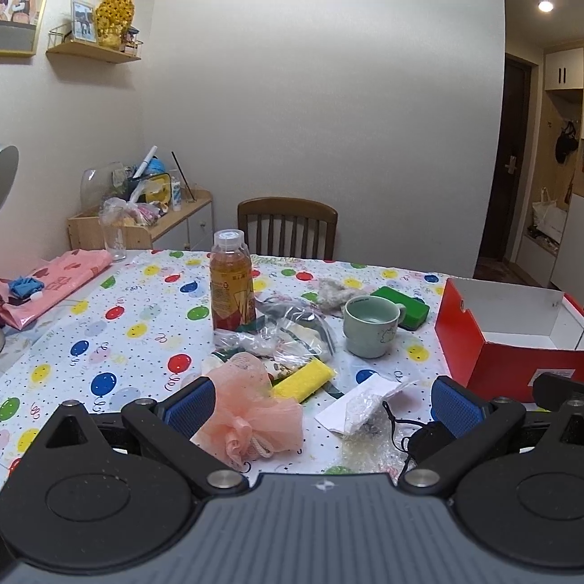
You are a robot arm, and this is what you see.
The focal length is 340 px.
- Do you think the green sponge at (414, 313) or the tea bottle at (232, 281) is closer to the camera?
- That's the tea bottle.
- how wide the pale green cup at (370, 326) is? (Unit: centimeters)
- Around 8.3 centimeters across.
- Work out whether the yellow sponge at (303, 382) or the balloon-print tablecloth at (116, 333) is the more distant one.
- It's the balloon-print tablecloth.
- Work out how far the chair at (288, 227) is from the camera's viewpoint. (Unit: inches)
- 56.7 inches.
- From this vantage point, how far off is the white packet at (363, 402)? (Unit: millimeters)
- Somewhere near 388 millimeters.
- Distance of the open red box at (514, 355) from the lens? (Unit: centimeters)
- Somewhere near 38.0 centimeters.
